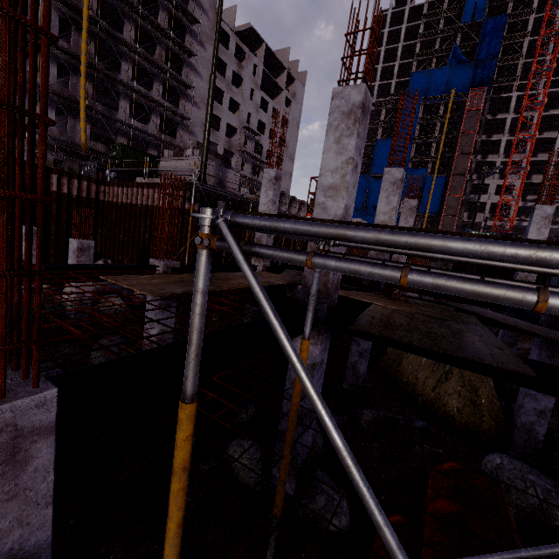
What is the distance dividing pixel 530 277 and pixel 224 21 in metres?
58.9

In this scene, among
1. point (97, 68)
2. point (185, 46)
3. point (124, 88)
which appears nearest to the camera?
point (97, 68)

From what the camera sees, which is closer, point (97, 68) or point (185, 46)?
point (97, 68)

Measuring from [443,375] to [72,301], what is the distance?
38.2 ft

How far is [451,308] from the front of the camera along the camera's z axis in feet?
24.8

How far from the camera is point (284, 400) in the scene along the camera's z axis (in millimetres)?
6047

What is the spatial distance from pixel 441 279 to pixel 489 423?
11.2 metres

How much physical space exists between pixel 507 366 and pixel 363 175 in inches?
2737

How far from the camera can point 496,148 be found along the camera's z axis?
57875 millimetres

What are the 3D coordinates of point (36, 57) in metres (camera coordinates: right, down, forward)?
(-1.29, -1.18, 1.48)

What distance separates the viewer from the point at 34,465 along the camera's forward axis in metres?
1.66

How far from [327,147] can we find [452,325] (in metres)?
4.37

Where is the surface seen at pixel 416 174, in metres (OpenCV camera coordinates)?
(29.53, -22.73, 60.38)

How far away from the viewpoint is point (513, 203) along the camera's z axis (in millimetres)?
53656

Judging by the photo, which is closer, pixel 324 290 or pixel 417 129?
pixel 324 290

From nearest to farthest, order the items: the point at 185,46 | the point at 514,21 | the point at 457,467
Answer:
the point at 457,467
the point at 185,46
the point at 514,21

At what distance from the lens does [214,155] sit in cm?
1970

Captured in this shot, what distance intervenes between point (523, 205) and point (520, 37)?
33.6 m

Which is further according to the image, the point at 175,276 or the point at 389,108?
the point at 389,108

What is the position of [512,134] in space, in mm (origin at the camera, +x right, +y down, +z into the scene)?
(47054, -29221, 56500)

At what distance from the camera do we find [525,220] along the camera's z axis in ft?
164

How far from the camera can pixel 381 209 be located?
31.5 feet

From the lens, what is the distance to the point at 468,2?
57.7m
